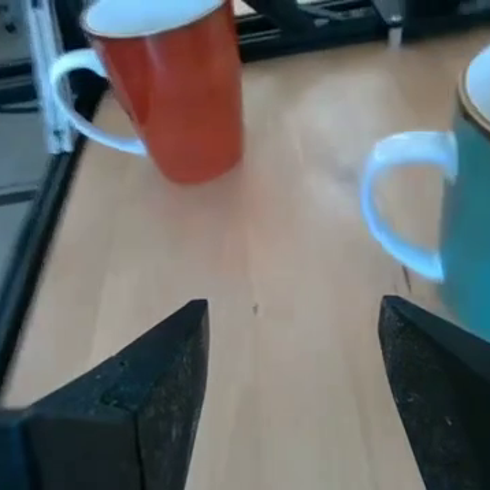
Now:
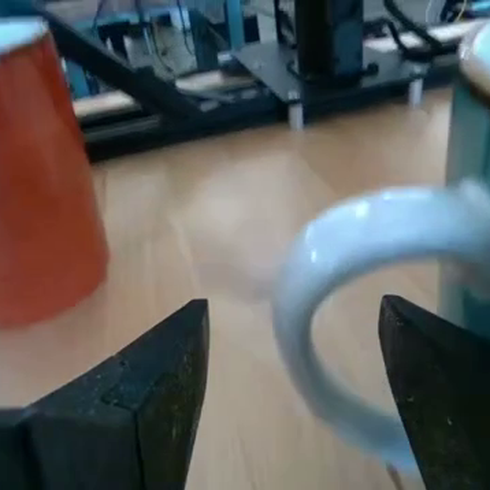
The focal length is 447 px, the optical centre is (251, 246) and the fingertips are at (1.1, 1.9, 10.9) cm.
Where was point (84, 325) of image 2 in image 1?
[229, 186]
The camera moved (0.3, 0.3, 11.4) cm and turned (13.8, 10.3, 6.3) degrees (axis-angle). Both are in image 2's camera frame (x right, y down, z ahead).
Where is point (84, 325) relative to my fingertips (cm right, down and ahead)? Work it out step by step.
Match in image 1: (229, 186)
Lens distortion: small
Corrected for the turn = (229, 186) rotated by (-13.8, -10.3, -6.3) degrees = (146, 302)
Disparity in x = 146 - 84 = 62 px
Pixels from centre = 146 - 251 = -105 px
Depth = (focal length * move right - pixels from centre * move ahead) / disparity = (447 * 0.3 - (-105) * 11.4) / 62 = (134.1 - (-1197)) / 62 = 1331.1 / 62 = 21.5 cm
Right of the camera = (x - centre x) * depth / focal length = (84 - 251) * 21.5 / 447 = -8.0 cm
Down from the camera = (y - centre y) * depth / focal length = (325 - 246) * 21.5 / 447 = 3.8 cm
Offset = (right, down, depth) - fingertips = (-8.0, 3.8, 21.5) - (1.1, 1.9, 10.9) = (-9.1, 1.9, 10.6) cm
Would the fingertips close on that exact spot? no
